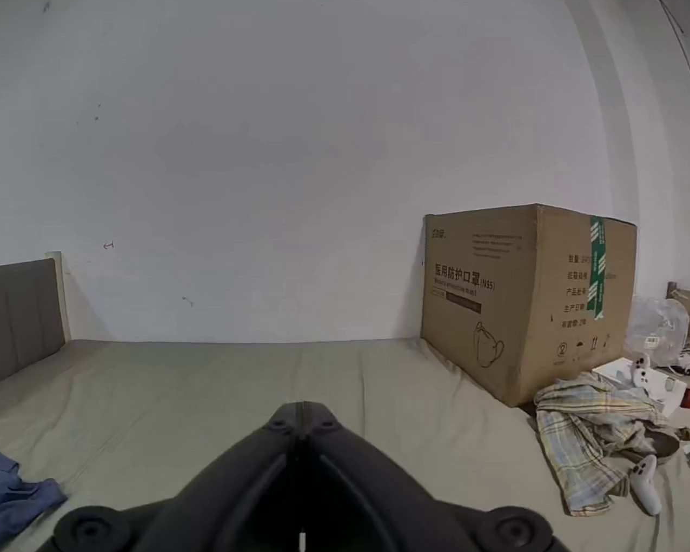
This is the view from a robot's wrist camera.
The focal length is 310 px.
The camera is separated from the surface at (460, 401) by 71.0 cm.
The camera is separated from the surface at (439, 134) by 114.2 cm.
Of the surface at (185, 219) and the surface at (390, 288), the one nearer the lens is the surface at (185, 219).
The estimated distance from the surface at (185, 219) to the surface at (145, 241) is 18.4 cm.
The estimated depth of the surface at (466, 267) from the camera is 92.9 cm.
From the lens, the surface at (145, 241) is about 98.4 cm away.
Relative to the camera, the surface at (306, 127) sits at a depth of 105.1 cm.
